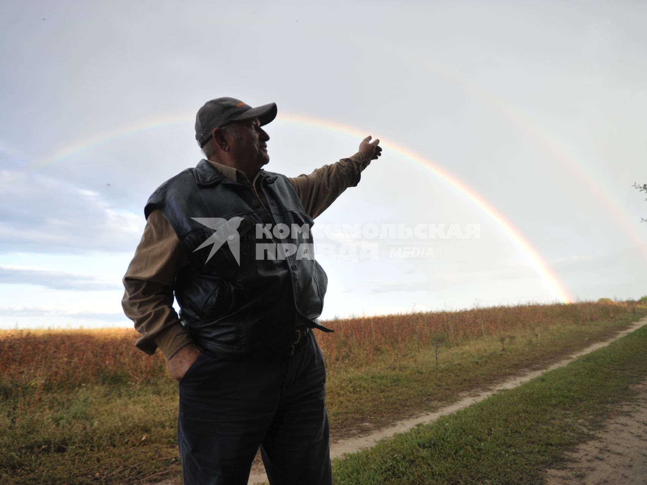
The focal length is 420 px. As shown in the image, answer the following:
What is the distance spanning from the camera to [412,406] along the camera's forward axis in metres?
6.55

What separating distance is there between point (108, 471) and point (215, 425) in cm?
349

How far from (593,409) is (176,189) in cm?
660

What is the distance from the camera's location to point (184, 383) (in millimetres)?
1876

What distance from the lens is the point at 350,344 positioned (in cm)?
1031

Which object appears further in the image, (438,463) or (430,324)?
(430,324)

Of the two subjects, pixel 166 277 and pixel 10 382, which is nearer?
pixel 166 277

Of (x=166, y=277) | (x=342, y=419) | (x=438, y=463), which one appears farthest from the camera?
(x=342, y=419)

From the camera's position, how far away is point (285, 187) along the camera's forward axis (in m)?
2.37

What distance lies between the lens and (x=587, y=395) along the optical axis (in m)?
6.69

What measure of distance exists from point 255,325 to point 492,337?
13130mm

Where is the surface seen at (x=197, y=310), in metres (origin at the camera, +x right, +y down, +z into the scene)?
(-0.56, 0.30, 1.89)

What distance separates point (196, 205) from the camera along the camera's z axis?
1.90 m

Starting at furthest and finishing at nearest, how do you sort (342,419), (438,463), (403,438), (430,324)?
(430,324) → (342,419) → (403,438) → (438,463)

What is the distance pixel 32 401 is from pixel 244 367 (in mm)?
6277

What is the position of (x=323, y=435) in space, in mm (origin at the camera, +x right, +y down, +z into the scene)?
(0, 974, 2126)

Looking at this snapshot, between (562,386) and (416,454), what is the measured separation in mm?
4228

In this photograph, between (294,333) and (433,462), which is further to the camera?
(433,462)

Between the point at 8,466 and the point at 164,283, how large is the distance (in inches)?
167

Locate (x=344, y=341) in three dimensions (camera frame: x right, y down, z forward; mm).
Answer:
(511, 2457, 10491)

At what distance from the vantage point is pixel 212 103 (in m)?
2.19

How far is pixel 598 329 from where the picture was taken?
1723 centimetres

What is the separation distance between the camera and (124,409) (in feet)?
20.7
